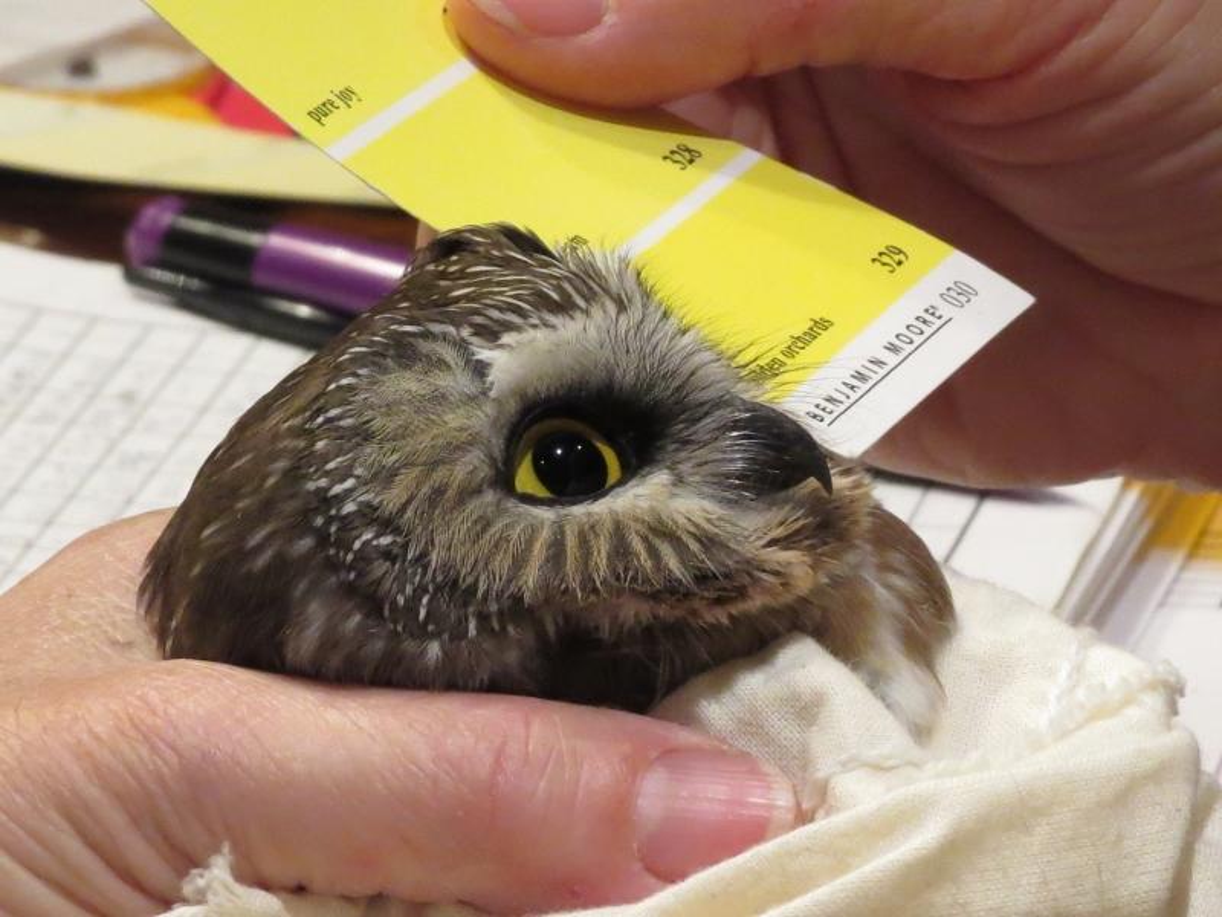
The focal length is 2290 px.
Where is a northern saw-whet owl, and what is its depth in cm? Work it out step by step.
Location: (538, 506)
Opposite edges: (196, 482), (929, 555)
Apparent size = sqrt((929 - 196)**2 + (555 - 482)**2) = 737 px
Actual size ~ 7.0 cm
Depth = focal length * actual size / apparent size = 2290 * 7.0 / 737 = 21.8 cm
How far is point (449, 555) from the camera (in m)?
0.210
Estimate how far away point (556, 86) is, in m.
0.283
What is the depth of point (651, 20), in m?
0.289
